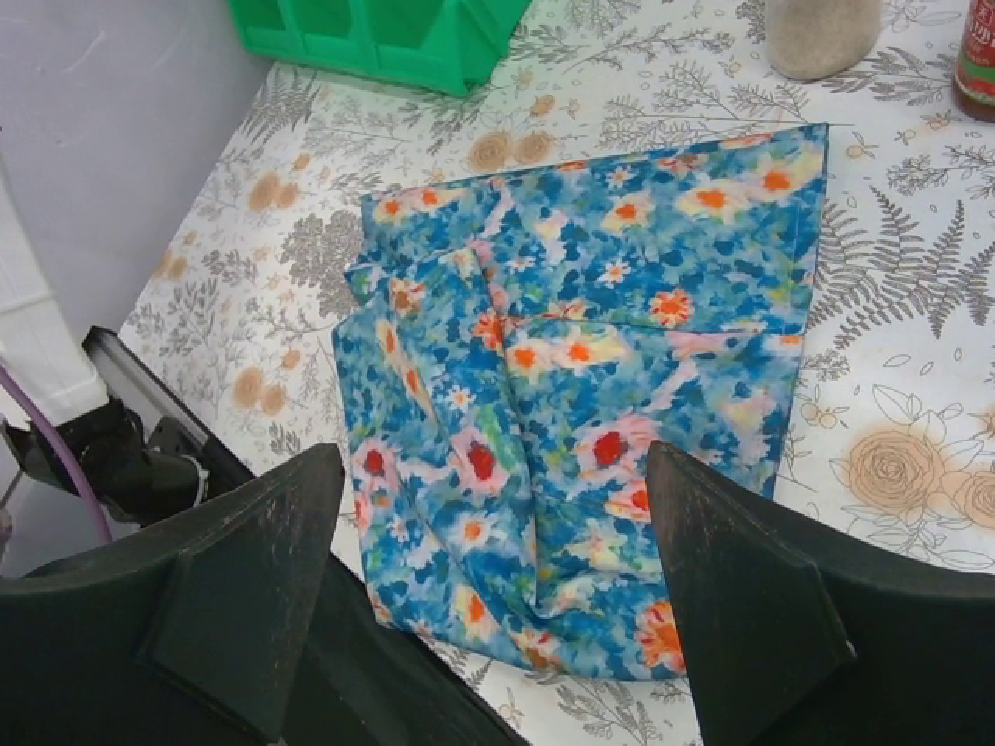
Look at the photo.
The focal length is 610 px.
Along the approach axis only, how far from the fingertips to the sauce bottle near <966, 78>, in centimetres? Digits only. 24.2
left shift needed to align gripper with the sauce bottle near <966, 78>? no
